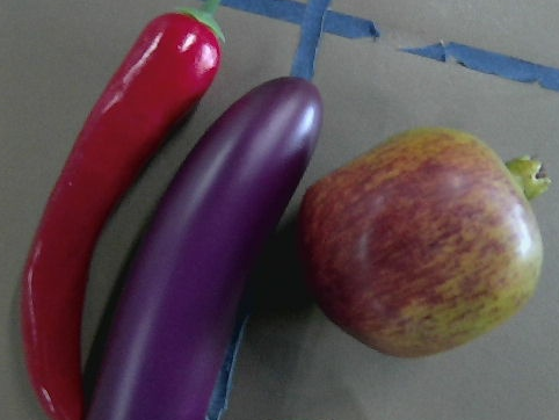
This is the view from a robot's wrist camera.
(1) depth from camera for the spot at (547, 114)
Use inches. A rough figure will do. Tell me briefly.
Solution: Close to 9 in.
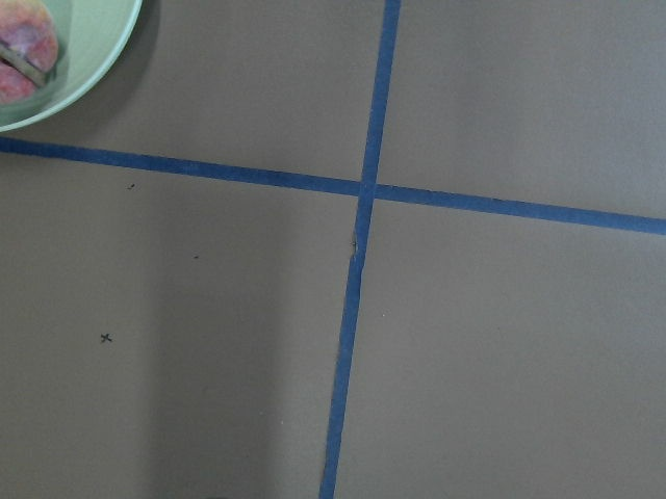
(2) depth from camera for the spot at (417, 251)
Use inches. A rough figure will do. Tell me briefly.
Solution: Close to 13 in.
